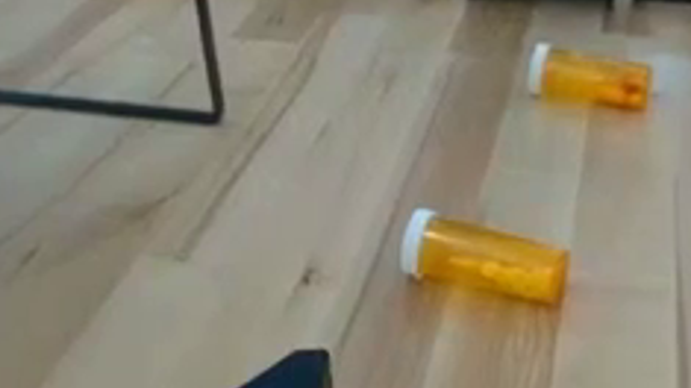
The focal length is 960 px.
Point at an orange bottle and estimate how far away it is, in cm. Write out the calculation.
Location: (457, 254)
Edge pixels: (403, 238), (565, 279)
Size in the image = sqrt((565 - 403)^2 + (279 - 238)^2) = 167 px
Physical size ≈ 6.5 cm
Distance = focal length * physical size / size in the image = 960 * 6.5 / 167 = 37.4 cm
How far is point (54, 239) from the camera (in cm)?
40.5
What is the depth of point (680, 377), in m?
0.338
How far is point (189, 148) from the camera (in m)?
0.469
